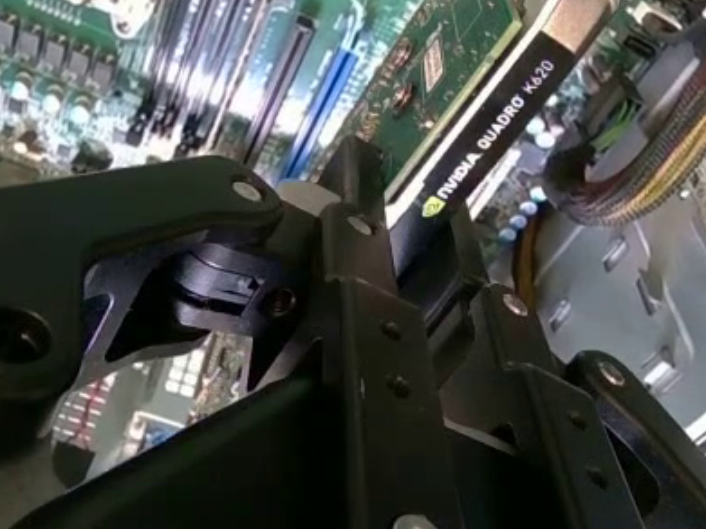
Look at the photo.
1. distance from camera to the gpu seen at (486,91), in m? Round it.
From the lens, the gpu seen at (486,91) is about 0.12 metres away.
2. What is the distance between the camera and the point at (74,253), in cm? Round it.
From the viewpoint of this photo, the point at (74,253) is 8 centimetres away.
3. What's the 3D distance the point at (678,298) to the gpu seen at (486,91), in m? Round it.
The vector from the point at (678,298) to the gpu seen at (486,91) has a length of 0.16 metres.
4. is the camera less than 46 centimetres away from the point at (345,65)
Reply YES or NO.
YES
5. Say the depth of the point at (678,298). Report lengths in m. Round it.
The camera sees the point at (678,298) at a depth of 0.24 metres.
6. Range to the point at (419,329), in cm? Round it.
The camera sees the point at (419,329) at a depth of 10 centimetres.
